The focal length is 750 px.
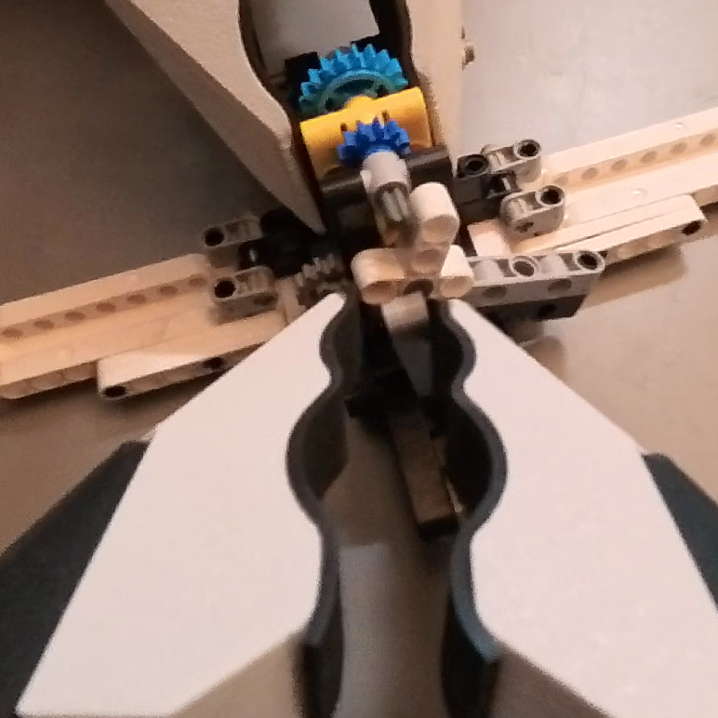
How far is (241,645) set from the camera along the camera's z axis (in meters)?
0.070

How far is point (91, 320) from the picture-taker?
19.2 cm

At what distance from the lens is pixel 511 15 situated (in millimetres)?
220

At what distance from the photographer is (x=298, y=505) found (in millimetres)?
86

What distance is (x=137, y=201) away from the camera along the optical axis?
212mm

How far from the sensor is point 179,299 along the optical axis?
19.1 centimetres

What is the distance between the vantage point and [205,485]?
0.293 ft

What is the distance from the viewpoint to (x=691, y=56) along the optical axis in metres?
0.208
